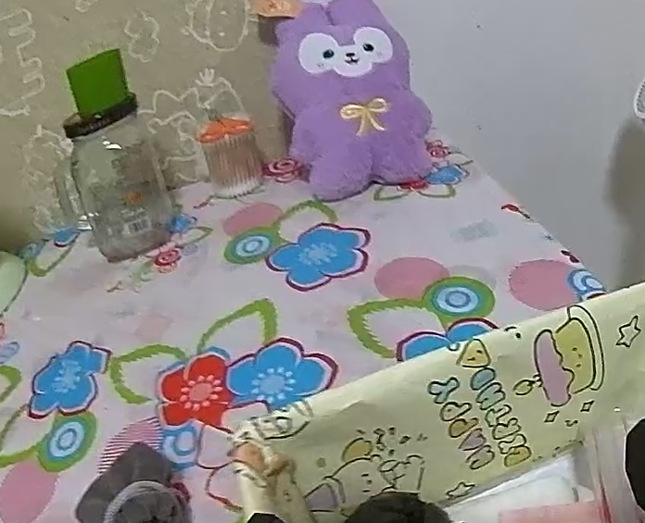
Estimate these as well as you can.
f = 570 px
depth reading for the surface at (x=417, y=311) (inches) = 14.8
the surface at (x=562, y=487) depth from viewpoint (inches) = 8.4
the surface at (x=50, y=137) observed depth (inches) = 23.1
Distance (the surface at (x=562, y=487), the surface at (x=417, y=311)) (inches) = 7.0
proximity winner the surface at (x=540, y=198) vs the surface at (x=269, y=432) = surface at (x=269, y=432)
